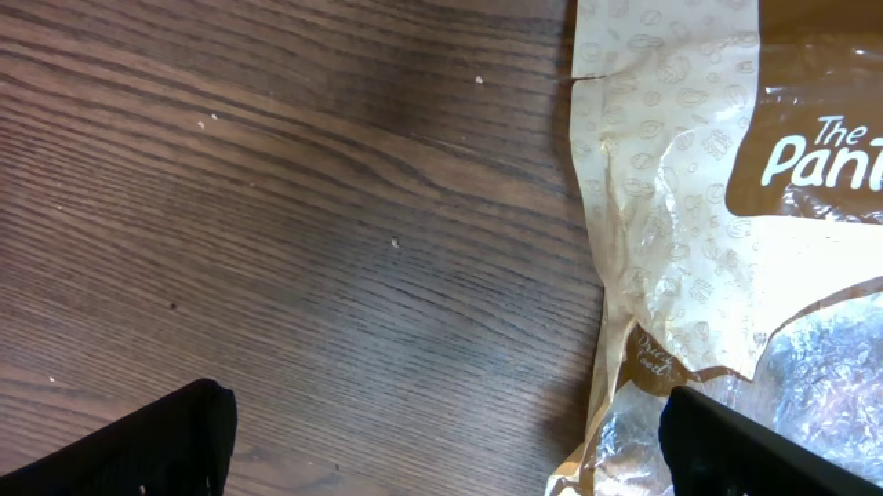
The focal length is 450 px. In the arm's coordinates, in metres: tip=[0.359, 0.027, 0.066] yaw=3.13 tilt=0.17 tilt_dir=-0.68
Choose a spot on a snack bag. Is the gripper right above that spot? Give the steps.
Snack bag: at (727, 116)
Where the gripper would land: (468, 274)
Offset right in the picture ~ 0.065 m
Offset up in the picture ~ 0.058 m
Picture right, in the arm's axes = (cos(yaw), sin(yaw)) = (cos(3.13), sin(3.13)) = (-1.000, 0.012)
Picture up, in the arm's axes = (-sin(yaw), cos(yaw)) = (-0.012, -1.000)
Move = offset right * picture right + offset up * picture up = 0.065 * (-1.000, 0.012) + 0.058 * (-0.012, -1.000) = (-0.066, -0.057) m
Goal = tip + move = (0.359, 0.027) + (-0.066, -0.057) = (0.293, -0.030) m
Distance to move = sqrt((-0.066)**2 + (-0.057)**2) = 0.087 m
Lined up (within 0.02 m)? 0.087 >= 0.02, so no
